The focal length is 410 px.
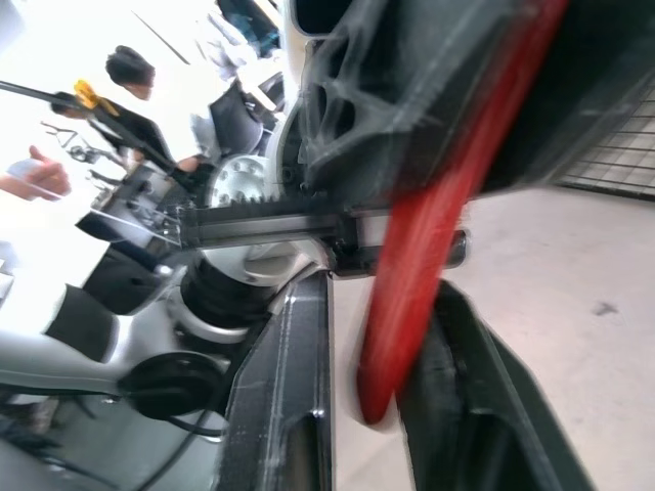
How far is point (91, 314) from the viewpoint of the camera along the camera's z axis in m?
0.263

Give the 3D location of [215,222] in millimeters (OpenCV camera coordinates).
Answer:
(-26, -5, 98)

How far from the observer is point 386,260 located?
2.54 inches

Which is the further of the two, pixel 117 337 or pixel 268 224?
pixel 117 337

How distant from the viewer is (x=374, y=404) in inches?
2.68

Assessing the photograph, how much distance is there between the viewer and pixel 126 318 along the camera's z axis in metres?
0.282

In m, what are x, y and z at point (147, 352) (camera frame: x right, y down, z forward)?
(-0.114, 0.072, 0.262)

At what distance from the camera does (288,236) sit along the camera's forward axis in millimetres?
101

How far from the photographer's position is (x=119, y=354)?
260 mm

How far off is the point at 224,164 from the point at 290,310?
0.167m

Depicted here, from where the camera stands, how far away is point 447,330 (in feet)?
0.216

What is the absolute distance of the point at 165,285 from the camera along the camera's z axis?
0.282 meters

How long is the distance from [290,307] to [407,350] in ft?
0.075

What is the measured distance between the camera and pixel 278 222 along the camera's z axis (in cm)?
9.8

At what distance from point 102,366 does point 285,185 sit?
0.647ft

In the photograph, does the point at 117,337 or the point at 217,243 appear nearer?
the point at 217,243

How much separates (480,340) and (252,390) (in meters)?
0.037

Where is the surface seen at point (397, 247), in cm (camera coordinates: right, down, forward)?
(1.2, 0.1, 6.2)

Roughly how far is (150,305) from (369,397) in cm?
25.0

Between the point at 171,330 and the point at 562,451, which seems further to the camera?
the point at 171,330

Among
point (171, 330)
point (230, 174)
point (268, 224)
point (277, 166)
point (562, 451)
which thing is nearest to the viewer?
point (562, 451)

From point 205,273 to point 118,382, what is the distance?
3.72 inches

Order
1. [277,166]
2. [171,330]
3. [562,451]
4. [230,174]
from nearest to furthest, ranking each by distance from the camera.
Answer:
1. [562,451]
2. [277,166]
3. [230,174]
4. [171,330]
